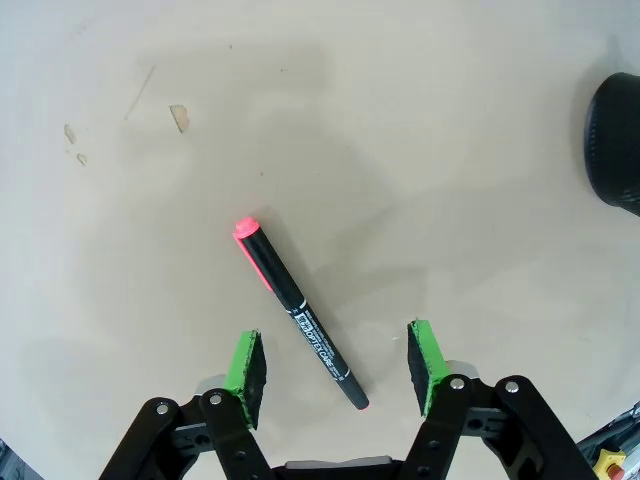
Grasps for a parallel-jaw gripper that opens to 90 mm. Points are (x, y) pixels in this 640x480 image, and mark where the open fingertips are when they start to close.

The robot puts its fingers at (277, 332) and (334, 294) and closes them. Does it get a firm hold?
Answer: Yes

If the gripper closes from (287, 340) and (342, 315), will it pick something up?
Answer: Yes

